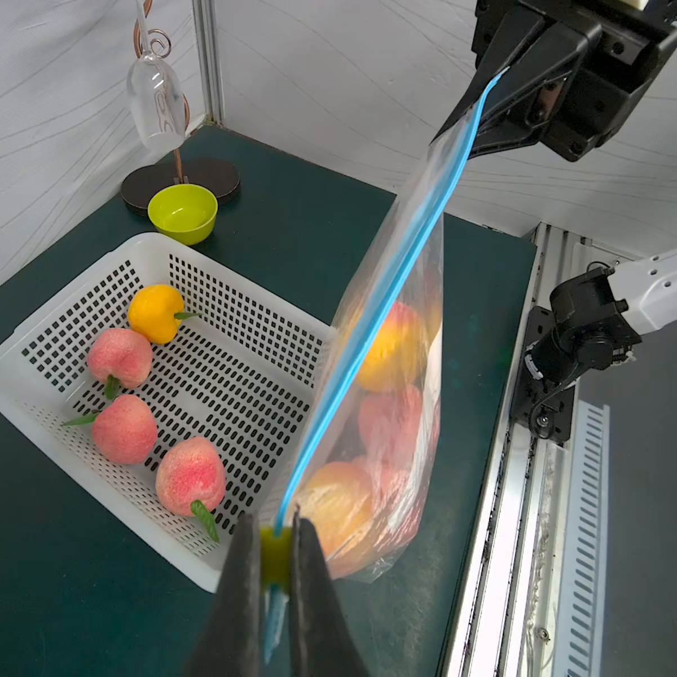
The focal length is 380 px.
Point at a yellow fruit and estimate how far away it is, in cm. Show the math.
Position in the image: (157, 313)
Edges: (136, 293), (177, 330)
Span in the image = √((177 - 136)² + (330 - 293)²) = 55 px
True span ≈ 6.9 cm
Distance from the camera = focal length × true span / span in the image = 380 × 6.9 / 55 = 47.7 cm
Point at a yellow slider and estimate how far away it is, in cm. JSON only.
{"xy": [273, 556], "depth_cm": 8.4}
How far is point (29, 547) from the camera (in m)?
0.398
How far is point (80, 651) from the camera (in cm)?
35.4
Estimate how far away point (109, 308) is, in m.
0.498
